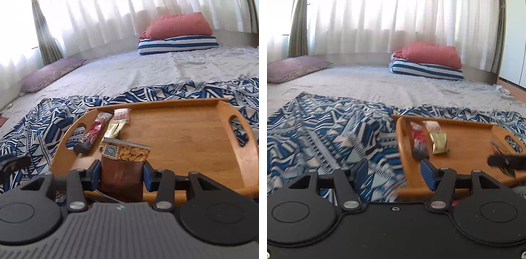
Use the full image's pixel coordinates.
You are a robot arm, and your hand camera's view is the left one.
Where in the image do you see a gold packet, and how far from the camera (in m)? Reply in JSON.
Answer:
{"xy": [115, 129], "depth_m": 0.309}

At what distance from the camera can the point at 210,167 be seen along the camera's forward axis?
0.664 feet

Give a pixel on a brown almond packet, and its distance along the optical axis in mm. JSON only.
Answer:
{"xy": [125, 163], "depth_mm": 115}

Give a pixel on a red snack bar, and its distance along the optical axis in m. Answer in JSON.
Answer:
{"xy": [93, 135], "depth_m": 0.312}

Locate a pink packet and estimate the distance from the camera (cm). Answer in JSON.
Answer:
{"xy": [122, 115], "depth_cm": 34.1}

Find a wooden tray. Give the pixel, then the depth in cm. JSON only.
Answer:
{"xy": [192, 143], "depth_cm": 25.2}

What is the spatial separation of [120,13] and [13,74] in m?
1.200

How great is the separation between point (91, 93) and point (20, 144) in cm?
34.6

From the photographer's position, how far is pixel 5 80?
0.951 meters

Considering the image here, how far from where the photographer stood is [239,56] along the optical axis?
0.665 meters

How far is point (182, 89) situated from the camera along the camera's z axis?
0.418 meters

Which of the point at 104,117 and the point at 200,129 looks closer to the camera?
the point at 200,129

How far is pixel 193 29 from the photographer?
2.841ft

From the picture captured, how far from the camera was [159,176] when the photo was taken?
93 mm

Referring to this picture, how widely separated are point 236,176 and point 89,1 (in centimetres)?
172.5

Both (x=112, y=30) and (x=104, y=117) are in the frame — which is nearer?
(x=104, y=117)

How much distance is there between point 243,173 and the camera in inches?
6.68

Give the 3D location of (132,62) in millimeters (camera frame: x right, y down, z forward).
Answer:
(25, -427, 888)

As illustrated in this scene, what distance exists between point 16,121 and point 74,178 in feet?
2.501

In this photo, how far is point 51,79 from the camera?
1.109 m

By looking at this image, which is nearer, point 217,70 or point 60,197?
point 60,197

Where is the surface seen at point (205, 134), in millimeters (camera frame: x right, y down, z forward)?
(145, 10, 259)
